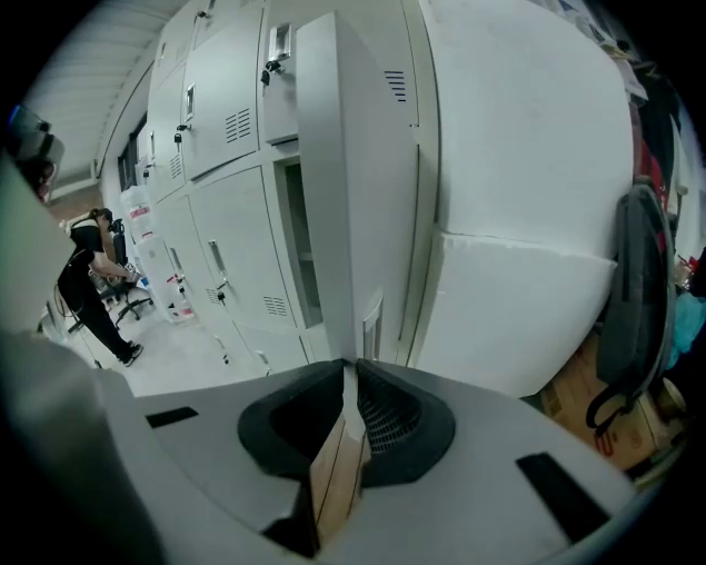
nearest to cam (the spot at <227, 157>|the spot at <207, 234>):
the spot at <227, 157>
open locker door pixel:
<329, 166>
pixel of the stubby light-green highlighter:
stubby light-green highlighter not visible
